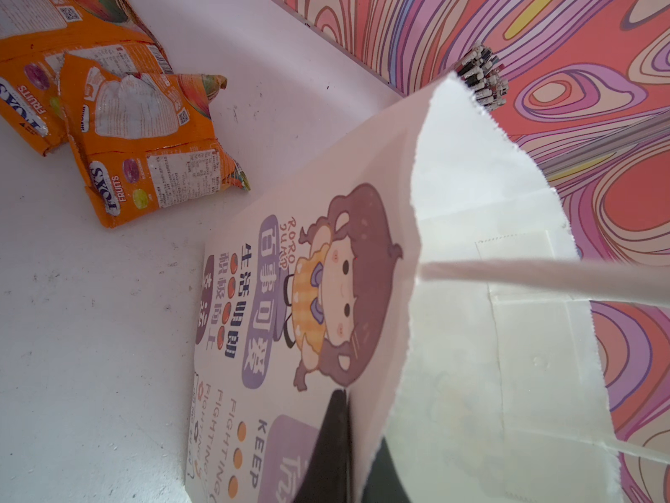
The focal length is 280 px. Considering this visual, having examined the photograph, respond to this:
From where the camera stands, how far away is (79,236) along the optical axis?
0.806ft

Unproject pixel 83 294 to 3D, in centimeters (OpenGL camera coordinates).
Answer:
(-20.6, -3.3, -24.0)

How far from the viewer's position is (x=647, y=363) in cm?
58.3

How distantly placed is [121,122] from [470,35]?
55.8cm

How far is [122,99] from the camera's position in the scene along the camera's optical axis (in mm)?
240

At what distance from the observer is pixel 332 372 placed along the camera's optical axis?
0.098m

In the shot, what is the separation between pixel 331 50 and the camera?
0.473 m

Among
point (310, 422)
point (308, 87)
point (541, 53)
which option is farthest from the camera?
point (541, 53)

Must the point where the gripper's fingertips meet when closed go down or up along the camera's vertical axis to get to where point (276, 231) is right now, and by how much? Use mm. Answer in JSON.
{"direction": "up", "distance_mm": 60}

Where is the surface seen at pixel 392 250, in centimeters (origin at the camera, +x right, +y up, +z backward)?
(1.7, 0.0, -8.3)

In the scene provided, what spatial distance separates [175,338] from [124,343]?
0.122 feet

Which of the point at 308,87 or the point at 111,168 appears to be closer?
the point at 111,168

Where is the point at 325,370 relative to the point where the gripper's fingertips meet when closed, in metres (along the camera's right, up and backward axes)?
(-0.006, 0.010, -0.007)

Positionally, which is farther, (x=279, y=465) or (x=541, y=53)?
(x=541, y=53)

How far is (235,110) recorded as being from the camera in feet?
1.151

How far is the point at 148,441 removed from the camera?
9.63 inches

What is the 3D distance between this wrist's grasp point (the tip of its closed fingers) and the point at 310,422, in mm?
17

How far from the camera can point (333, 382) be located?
0.096 metres

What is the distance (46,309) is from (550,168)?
3.510ft

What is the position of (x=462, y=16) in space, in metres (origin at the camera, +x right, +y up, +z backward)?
(0.219, 0.375, -0.466)

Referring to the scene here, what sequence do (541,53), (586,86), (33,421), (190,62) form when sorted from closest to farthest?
(33,421) → (190,62) → (541,53) → (586,86)

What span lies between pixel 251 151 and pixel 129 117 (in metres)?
0.127

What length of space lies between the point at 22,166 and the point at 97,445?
0.704 ft

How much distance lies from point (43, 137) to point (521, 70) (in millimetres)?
736

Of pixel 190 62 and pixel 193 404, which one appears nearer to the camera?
pixel 193 404

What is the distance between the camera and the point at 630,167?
0.662m

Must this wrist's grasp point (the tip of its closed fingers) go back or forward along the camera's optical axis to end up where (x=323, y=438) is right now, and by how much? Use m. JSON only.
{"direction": "back", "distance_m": 0.021}
